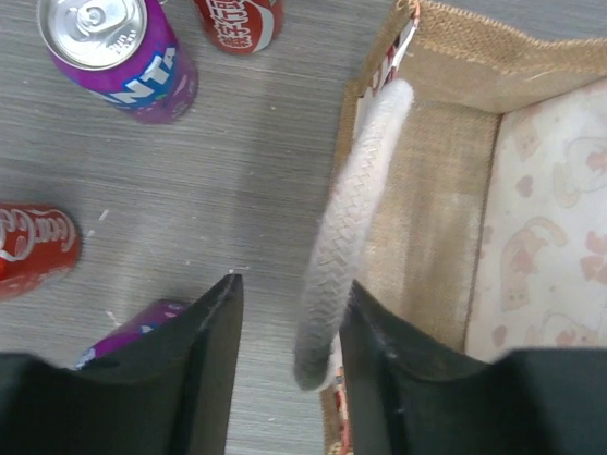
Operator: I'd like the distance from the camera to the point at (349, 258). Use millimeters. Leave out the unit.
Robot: 108
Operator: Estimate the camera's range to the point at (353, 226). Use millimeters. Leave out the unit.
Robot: 107
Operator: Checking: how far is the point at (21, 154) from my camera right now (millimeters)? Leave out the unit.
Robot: 321
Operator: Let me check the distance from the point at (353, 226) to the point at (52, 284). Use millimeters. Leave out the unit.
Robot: 306
